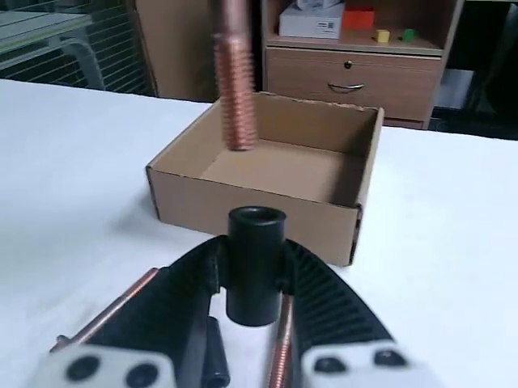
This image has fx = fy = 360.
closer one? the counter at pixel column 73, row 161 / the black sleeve The black sleeve is nearer.
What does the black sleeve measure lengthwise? It measures roughly 4.3 cm.
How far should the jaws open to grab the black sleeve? Close to 1.8 cm.
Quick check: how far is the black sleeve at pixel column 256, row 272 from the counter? 31.3 cm or so.
